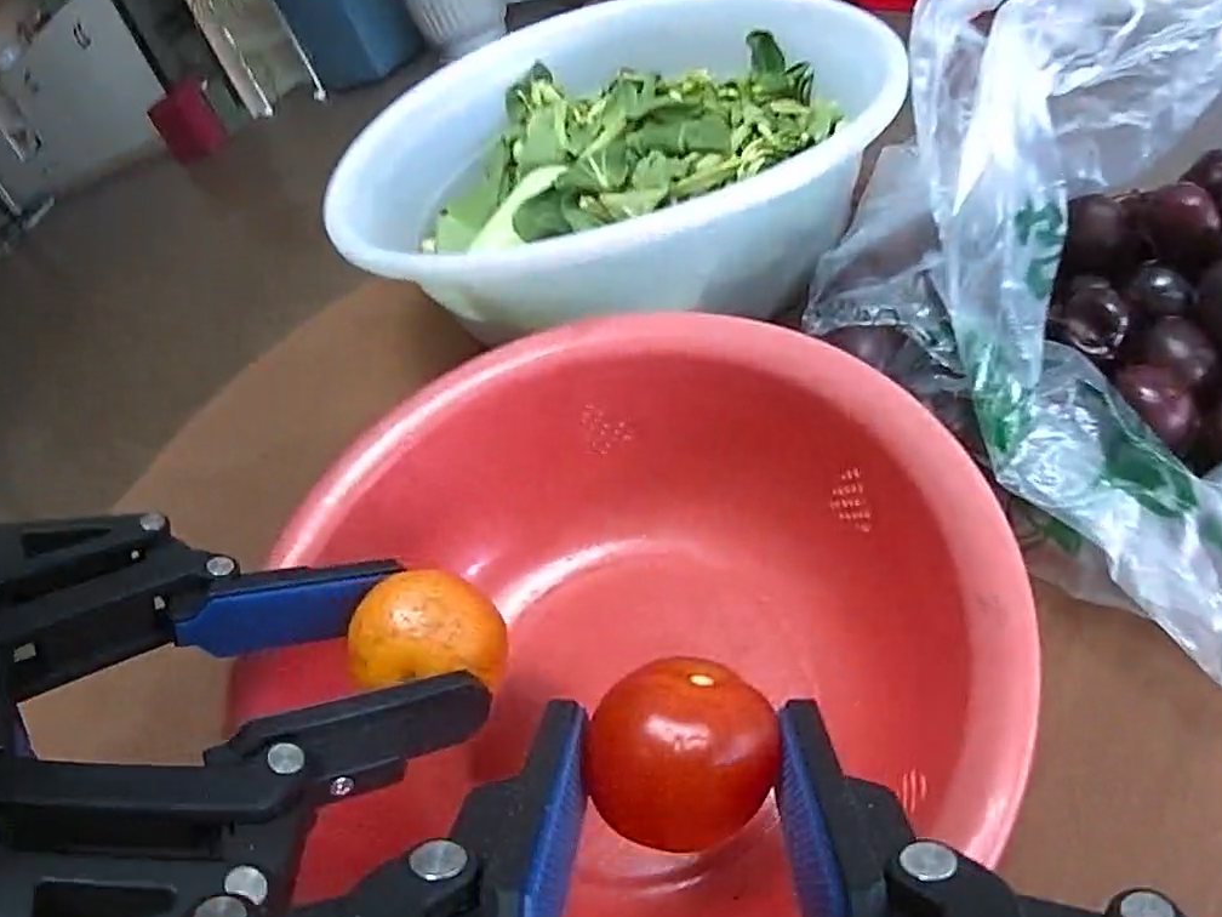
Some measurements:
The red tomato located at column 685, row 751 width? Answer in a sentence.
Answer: The real width of the red tomato located at column 685, row 751 is roughly 3.0 cm.
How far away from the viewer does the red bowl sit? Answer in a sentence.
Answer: From where the picture was taken, the red bowl is about 21.6 cm away.
